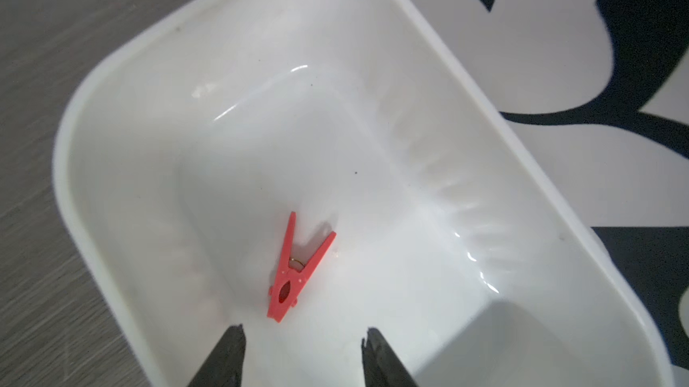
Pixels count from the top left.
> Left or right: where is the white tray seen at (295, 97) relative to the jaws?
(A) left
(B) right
A
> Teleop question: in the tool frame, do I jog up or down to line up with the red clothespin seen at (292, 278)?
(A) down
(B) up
A
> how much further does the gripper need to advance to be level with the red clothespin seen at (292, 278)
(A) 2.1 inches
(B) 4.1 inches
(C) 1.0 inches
A
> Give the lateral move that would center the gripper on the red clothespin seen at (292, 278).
left 0.5 inches
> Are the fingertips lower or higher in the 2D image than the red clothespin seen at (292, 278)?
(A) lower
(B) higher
A
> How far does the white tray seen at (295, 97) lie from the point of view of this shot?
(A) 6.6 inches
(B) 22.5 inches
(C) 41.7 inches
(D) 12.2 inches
A
